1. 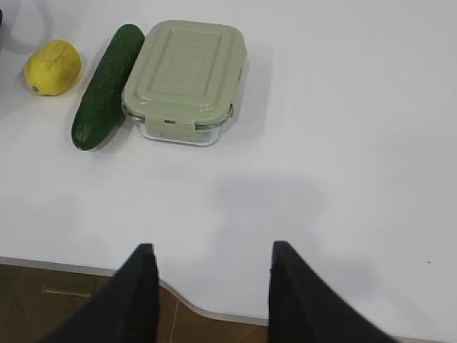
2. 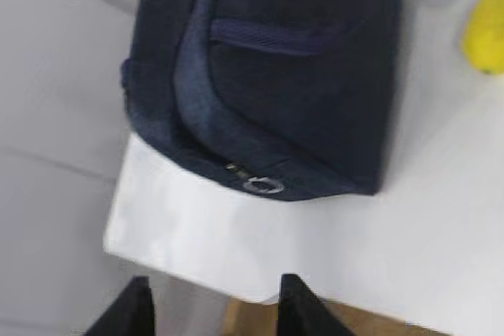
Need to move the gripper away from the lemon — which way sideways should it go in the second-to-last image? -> right
